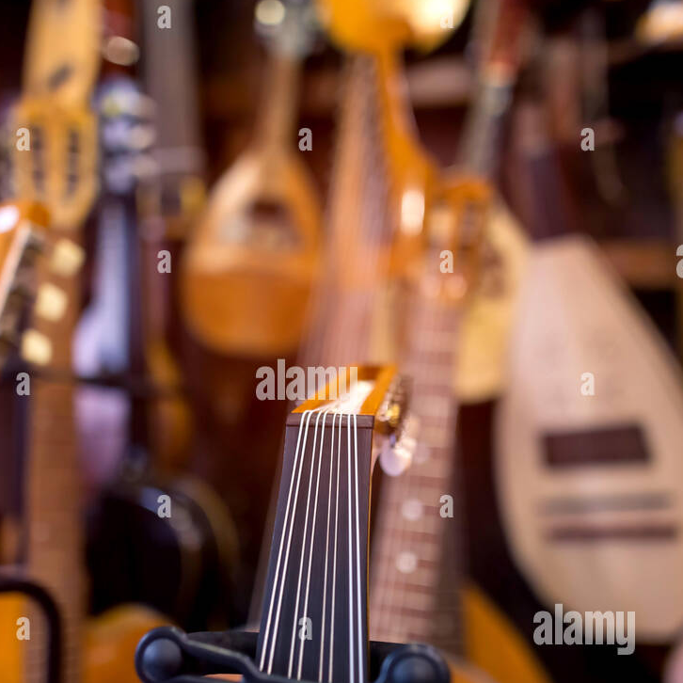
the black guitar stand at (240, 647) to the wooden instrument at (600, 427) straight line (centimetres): 61.5
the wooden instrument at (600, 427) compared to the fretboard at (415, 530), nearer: fretboard
